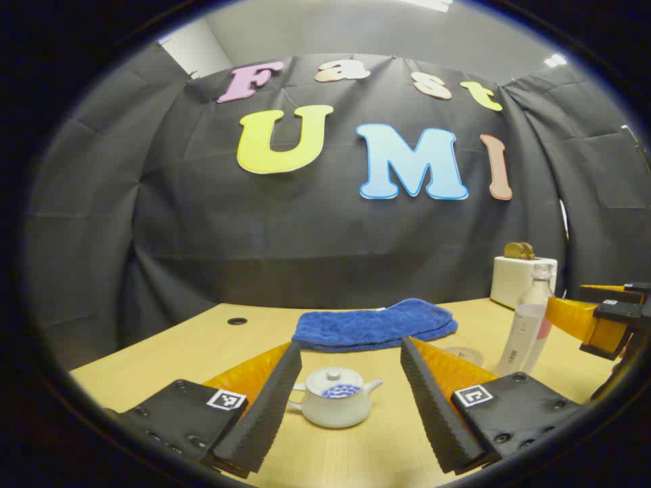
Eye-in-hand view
The point at (403, 297) or the point at (381, 322): which one is nearer the camera? Answer in JSON. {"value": "point at (381, 322)"}
Where along the depth axis is the point at (242, 261), counting from the camera, in cm? Answer in JSON. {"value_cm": 69.7}
Is it the point at (406, 408) or the point at (462, 225) that's closer to the camera? Answer in JSON. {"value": "point at (406, 408)"}
Depth to the point at (248, 331), please. Use cm. Answer in JSON. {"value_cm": 50.7}
Looking at this photo, what's the depth of the point at (451, 226), in cm? Answer in JSON. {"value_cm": 64.8}
Based on this photo, what's the distance between the point at (242, 261) and the point at (462, 225), in cm? Answer in JSON. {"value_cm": 76.7}
How far is the point at (406, 408) to the point at (381, 322), in cm? Answer in JSON. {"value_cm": 27.3}
